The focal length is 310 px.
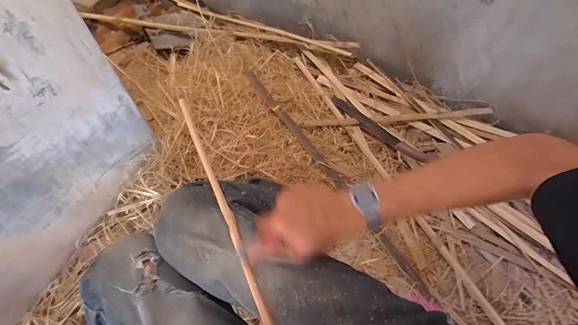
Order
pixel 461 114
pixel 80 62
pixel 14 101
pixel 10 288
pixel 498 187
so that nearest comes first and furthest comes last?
pixel 498 187 → pixel 14 101 → pixel 80 62 → pixel 10 288 → pixel 461 114

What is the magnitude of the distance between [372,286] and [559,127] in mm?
964

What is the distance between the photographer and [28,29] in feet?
1.65

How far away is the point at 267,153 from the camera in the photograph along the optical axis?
0.97 meters

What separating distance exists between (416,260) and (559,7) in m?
0.73

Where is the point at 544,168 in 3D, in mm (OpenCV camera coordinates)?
(286, 7, 344)

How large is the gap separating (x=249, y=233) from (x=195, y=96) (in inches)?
27.09

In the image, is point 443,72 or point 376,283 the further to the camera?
point 443,72

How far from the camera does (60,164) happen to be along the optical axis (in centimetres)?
67.0

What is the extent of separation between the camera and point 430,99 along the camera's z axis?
110.9cm

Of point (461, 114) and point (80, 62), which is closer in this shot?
point (80, 62)

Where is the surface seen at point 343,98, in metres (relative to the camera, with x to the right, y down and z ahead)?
(0.188, -0.219, 1.055)

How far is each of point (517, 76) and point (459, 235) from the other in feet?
1.68

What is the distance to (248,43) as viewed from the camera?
43.97 inches

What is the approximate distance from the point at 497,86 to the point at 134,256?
1.11m

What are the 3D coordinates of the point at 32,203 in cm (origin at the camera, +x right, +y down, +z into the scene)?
(-54.2, 8.6, 65.1)

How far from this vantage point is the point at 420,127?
3.354ft

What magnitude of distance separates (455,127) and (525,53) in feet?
0.91

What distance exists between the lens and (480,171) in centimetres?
36.8

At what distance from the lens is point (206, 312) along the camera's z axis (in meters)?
0.41

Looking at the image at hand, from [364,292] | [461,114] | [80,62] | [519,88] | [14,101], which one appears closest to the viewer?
[364,292]

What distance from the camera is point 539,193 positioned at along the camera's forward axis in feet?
1.11

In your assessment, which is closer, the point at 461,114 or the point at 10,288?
the point at 10,288
